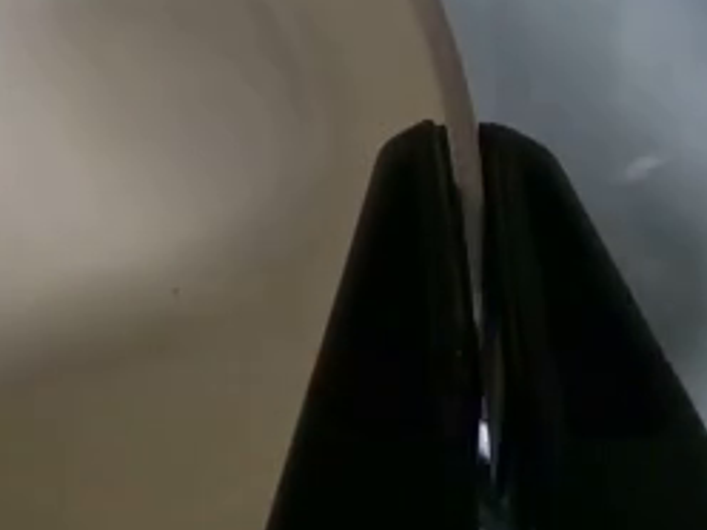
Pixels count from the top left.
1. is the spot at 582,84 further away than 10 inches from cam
Yes.
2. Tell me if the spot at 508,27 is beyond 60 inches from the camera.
No.
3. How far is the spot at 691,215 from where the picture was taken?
Around 23.4 inches.
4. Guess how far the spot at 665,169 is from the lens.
Around 23.2 inches.
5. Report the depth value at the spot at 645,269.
Around 24.1 inches.
